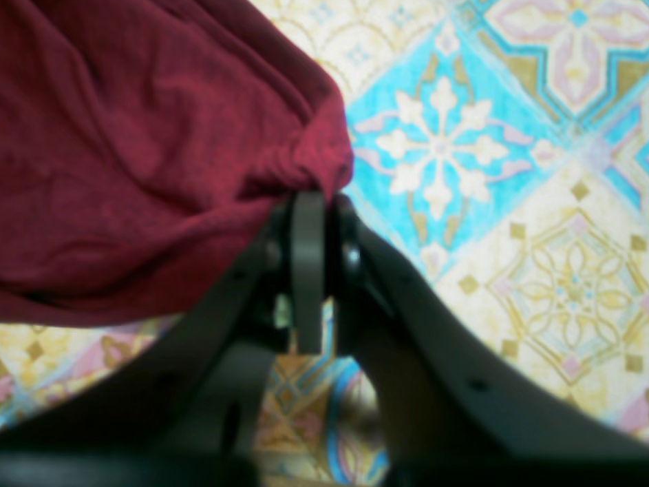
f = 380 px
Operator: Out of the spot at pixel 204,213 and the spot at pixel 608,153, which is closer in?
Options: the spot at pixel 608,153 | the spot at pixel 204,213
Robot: the spot at pixel 204,213
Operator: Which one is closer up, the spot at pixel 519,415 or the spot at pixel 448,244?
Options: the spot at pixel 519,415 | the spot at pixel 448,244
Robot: the spot at pixel 519,415
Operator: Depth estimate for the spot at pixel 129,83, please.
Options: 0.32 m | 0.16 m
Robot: 0.16 m
